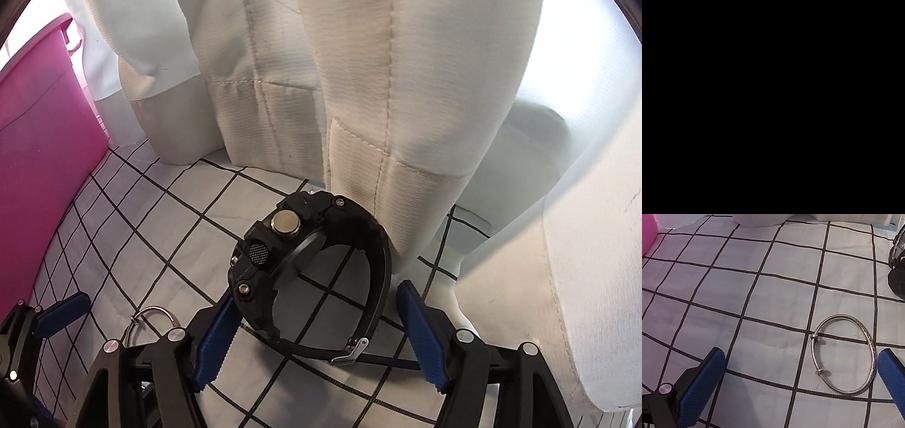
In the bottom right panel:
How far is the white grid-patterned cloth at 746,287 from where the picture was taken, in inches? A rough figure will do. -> 6in from the camera.
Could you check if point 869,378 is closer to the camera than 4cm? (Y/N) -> N
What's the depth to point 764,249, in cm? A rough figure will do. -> Close to 16cm.
